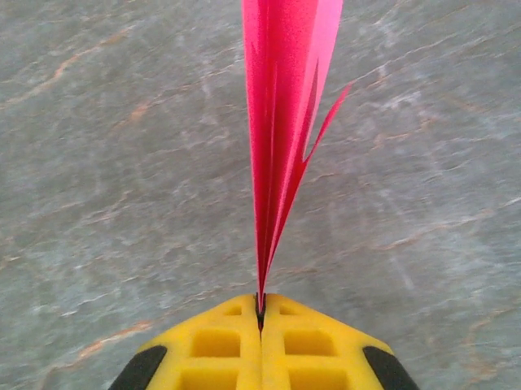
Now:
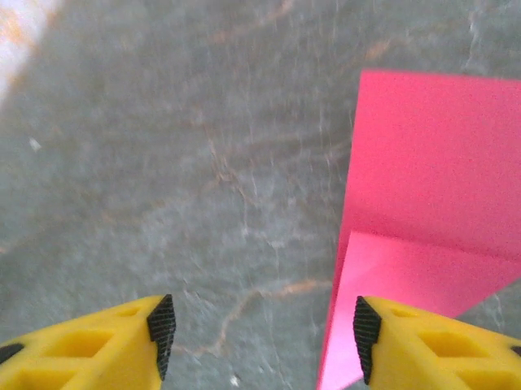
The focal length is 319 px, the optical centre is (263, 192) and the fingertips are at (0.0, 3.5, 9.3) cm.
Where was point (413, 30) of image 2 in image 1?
[165, 92]
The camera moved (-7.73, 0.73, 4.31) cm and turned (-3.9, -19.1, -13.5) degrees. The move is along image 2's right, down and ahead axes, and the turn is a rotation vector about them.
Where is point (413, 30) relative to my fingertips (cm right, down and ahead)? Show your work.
Match in image 1: (165, 92)
Lens distortion: small
With the camera's turn undone = (165, 92) rotated by (3.9, 19.1, 13.5) degrees = (300, 64)
Shift in x = 300 - 413 = -113 px
Pixels from centre = 300 - 263 = 37 px
Depth = (focal length * move right - pixels from centre * move ahead) / shift = (319 * (-7.73) - 37 * 4.31) / (-113) = (-2465.87 - 159.47) / (-113) = -2625.34 / (-113) = 23.2 cm
Right of the camera: about 11.1 cm
Down from the camera: about -11.9 cm
Offset = (right, down, depth) - fingertips = (11.1, -11.9, 23.2) - (0.0, 3.5, 9.3) = (11.1, -15.4, 13.9) cm
Between the fingers? no
